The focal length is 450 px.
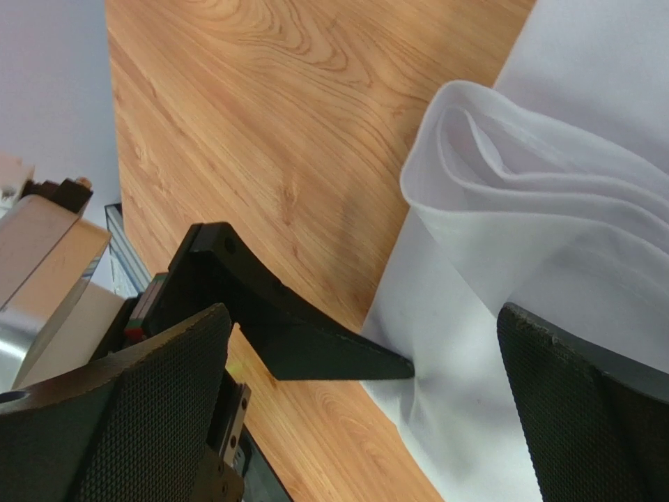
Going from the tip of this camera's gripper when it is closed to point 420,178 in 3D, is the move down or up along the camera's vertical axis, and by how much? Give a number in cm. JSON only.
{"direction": "up", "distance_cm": 4.4}

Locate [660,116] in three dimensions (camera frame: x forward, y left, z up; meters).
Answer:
(0.119, -0.092, 0.038)

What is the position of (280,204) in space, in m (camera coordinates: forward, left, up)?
(0.293, 0.034, 0.030)

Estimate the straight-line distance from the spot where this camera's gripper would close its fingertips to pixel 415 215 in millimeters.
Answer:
56

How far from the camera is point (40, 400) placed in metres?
0.071

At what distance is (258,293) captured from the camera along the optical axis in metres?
0.203

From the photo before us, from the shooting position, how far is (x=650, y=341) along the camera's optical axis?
0.428ft

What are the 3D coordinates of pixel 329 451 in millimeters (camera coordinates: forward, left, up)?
(340, 3, -151)

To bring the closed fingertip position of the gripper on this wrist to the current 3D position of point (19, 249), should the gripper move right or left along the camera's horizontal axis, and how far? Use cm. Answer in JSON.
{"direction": "left", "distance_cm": 8.9}

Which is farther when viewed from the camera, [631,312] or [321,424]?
[321,424]

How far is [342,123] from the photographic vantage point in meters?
0.224

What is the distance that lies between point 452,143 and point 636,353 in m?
0.093

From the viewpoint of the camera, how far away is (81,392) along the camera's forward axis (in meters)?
0.076

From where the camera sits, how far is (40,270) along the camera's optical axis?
0.385 feet

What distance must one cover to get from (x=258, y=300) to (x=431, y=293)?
0.077 metres

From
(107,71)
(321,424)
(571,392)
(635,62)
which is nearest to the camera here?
(571,392)

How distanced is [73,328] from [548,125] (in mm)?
169

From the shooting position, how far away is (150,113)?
430 millimetres

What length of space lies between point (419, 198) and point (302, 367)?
0.116 meters

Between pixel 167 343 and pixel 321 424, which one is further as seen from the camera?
pixel 321 424

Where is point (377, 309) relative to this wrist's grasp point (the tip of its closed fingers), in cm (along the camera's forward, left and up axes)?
(7.7, -1.1, -1.3)

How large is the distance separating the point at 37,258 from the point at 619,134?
0.165 metres

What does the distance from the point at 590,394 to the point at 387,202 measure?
0.146 meters

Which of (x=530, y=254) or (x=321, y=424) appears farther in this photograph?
(x=321, y=424)

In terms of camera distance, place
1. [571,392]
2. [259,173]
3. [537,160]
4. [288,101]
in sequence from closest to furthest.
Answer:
[571,392]
[537,160]
[288,101]
[259,173]

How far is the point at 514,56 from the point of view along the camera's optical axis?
0.482ft

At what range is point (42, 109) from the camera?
51.5cm
